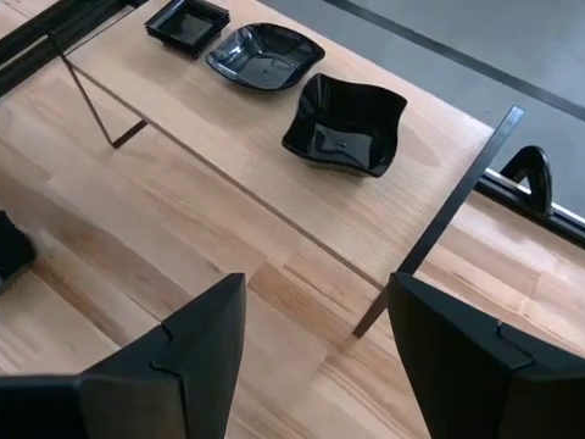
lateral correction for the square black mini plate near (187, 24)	left by 0.113 m
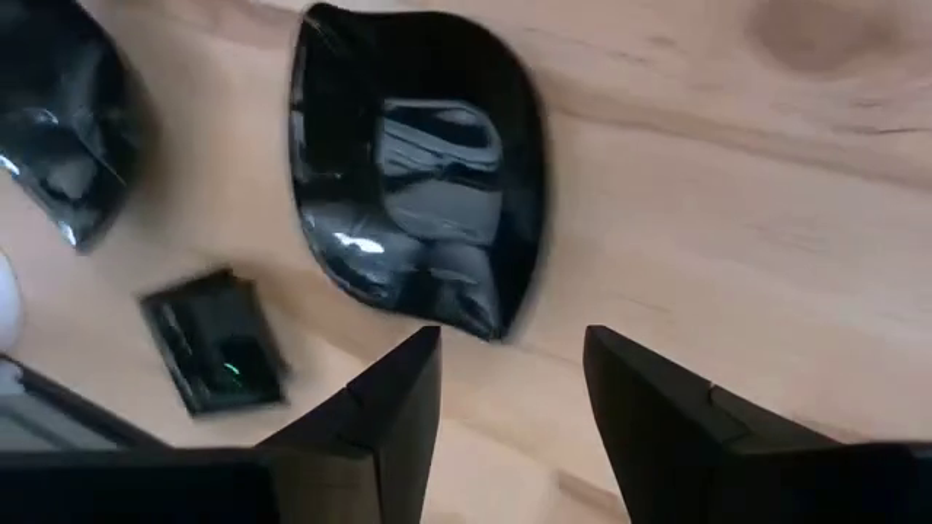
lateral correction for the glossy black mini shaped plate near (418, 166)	left by 0.026 m
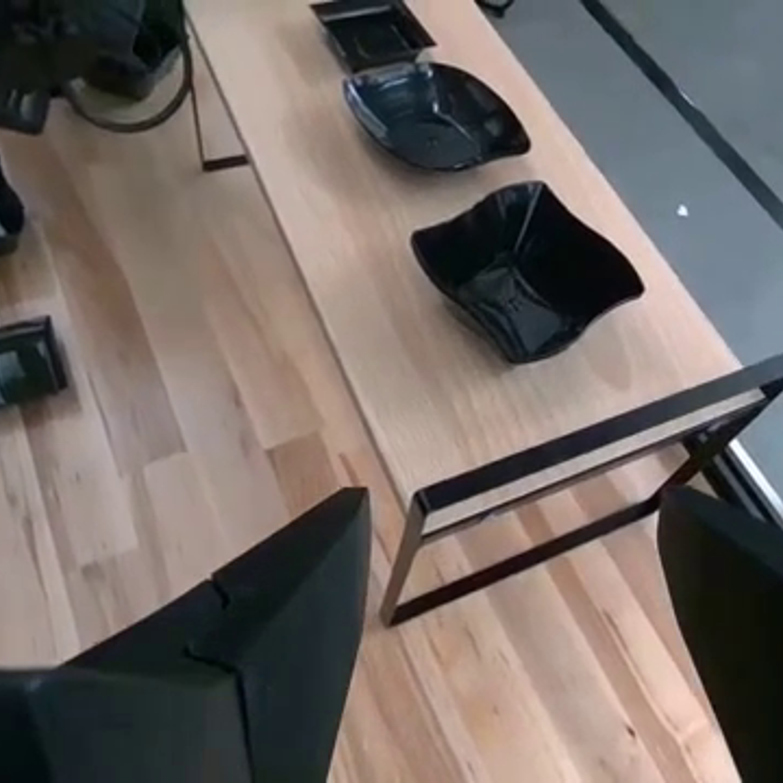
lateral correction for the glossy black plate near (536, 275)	right by 0.028 m
